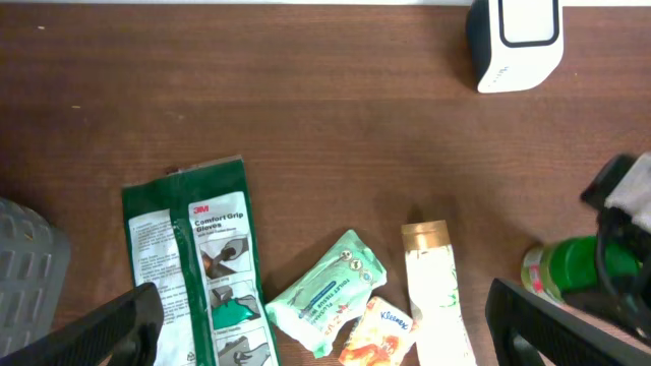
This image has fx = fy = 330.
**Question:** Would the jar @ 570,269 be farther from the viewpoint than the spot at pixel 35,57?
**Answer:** No

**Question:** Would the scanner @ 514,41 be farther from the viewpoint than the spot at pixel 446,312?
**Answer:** Yes

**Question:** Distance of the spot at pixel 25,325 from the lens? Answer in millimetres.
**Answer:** 290

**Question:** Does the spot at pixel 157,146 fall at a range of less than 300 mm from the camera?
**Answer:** No

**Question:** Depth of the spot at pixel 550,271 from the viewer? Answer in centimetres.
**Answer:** 31.3

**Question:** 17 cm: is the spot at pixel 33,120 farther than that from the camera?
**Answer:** Yes

